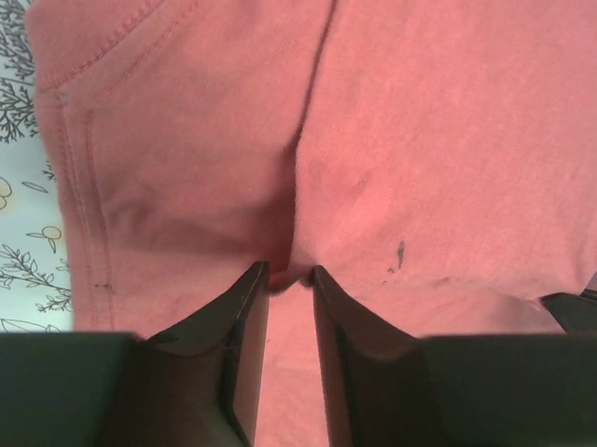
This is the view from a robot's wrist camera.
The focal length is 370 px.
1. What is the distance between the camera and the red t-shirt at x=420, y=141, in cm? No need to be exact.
15 cm.
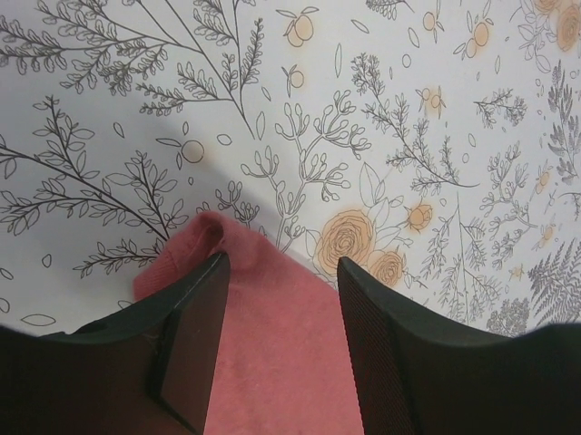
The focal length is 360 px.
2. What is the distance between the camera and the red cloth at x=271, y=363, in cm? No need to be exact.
19 cm.
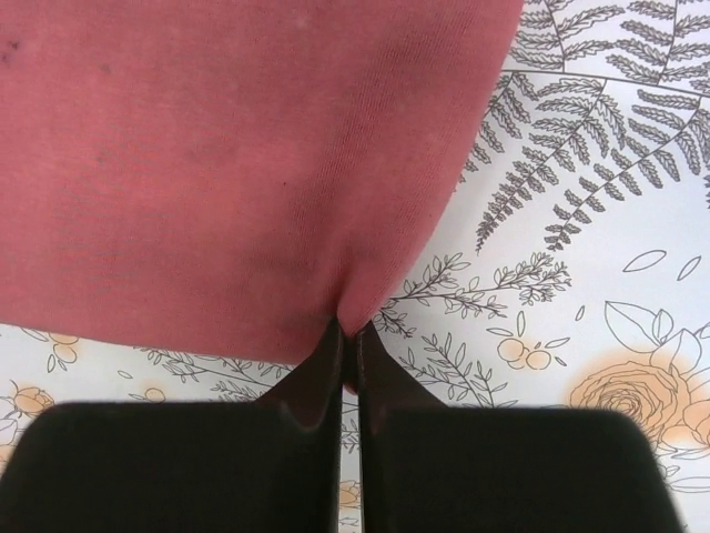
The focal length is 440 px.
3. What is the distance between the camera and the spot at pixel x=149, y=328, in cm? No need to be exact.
15 cm.
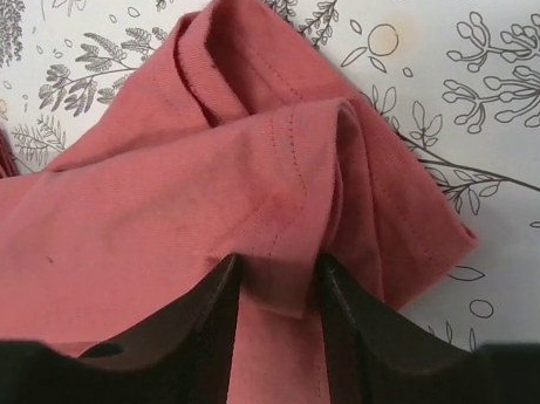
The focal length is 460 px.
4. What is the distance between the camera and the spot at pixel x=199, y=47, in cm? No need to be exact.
14 cm.
